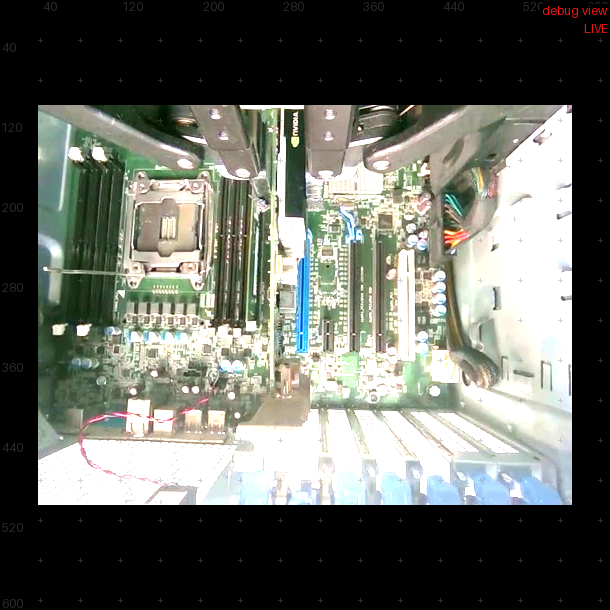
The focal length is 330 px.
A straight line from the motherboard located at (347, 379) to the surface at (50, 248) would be 10.5 inches long.
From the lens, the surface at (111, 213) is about 11.0 inches away.
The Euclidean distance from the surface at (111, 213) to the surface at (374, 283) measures 9.1 inches.
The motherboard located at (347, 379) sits 10.3 inches from the camera.
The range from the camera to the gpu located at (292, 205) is 4.8 inches.
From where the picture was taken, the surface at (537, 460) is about 6.0 inches away.
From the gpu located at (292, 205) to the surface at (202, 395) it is 7.6 inches.
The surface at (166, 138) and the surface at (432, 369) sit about 9.4 inches from each other.
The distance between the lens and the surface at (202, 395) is 10.3 inches.
